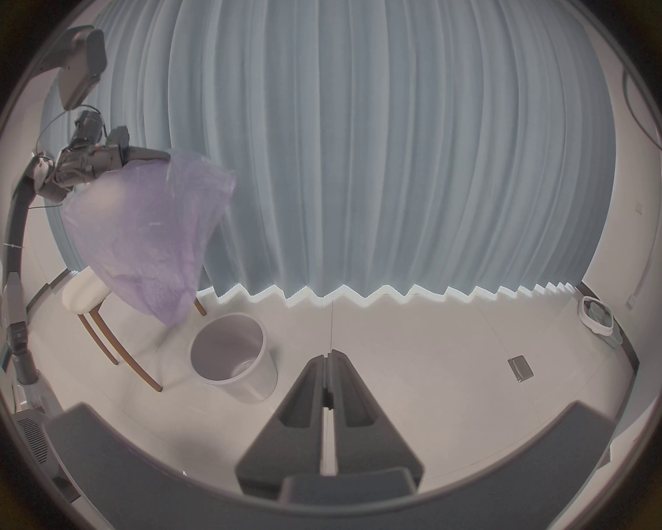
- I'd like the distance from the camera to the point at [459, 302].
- 0.751 m.
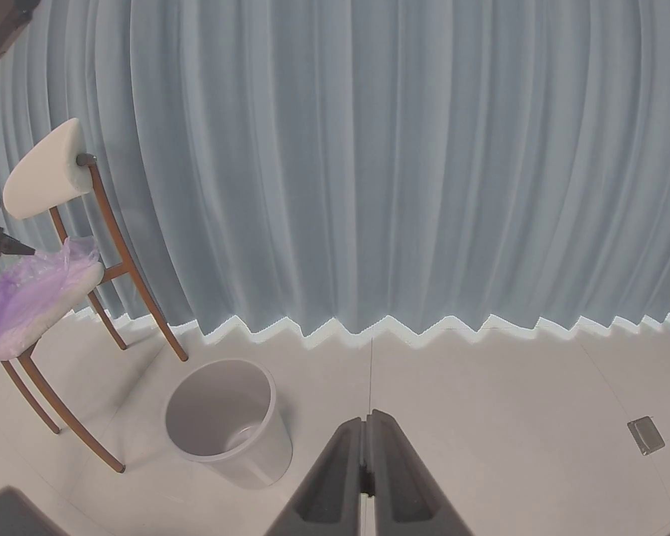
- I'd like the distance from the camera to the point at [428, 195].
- 0.600 m.
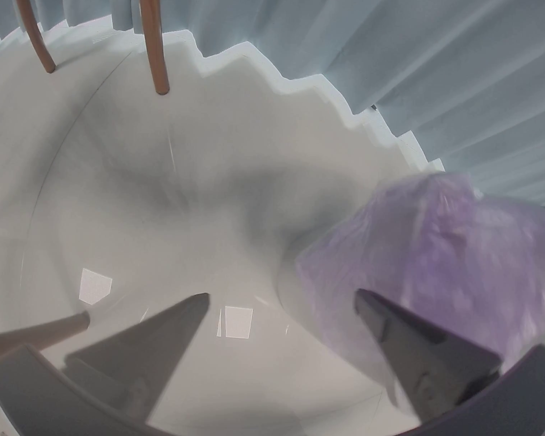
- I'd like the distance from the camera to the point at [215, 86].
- 0.321 m.
